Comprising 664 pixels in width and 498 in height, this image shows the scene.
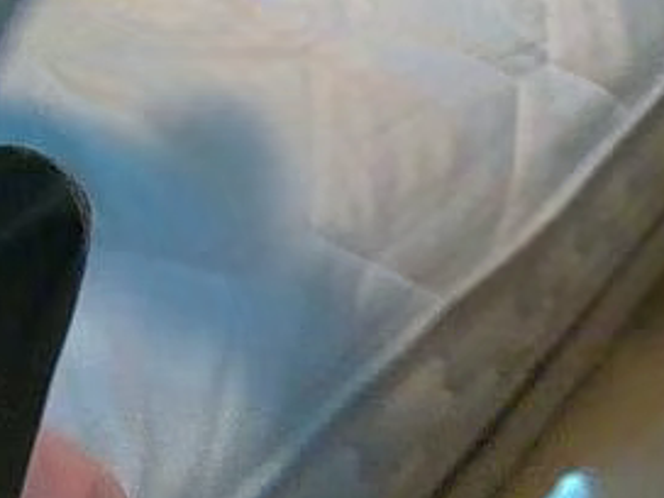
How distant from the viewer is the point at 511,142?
1.453ft

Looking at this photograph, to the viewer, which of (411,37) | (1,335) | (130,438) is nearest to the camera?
(1,335)

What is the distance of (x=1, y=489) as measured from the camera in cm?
8.2

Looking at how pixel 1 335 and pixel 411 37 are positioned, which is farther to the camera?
pixel 411 37

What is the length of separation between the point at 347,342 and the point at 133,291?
0.09m

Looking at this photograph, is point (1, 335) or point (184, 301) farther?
point (184, 301)

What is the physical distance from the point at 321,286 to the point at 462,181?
0.291ft

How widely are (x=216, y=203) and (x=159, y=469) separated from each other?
9.5 cm

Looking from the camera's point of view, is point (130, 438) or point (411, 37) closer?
point (130, 438)

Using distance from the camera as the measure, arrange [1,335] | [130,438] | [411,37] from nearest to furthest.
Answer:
[1,335] < [130,438] < [411,37]

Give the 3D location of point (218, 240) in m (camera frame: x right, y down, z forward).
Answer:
(-0.041, -0.003, 0.358)

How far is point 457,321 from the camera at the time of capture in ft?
1.46

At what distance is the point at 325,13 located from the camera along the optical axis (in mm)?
424

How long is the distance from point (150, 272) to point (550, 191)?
0.21 meters

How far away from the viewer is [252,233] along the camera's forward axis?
0.36 metres

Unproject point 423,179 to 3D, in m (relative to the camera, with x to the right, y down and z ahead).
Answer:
(0.037, -0.029, 0.410)

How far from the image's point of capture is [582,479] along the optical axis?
0.96m

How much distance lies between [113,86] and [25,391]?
298 millimetres

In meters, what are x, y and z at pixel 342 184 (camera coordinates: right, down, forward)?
(0.004, -0.025, 0.386)

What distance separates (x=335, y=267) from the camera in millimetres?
380

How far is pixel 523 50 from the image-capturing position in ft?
1.46

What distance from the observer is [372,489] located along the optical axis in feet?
1.48

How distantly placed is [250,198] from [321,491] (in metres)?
0.12
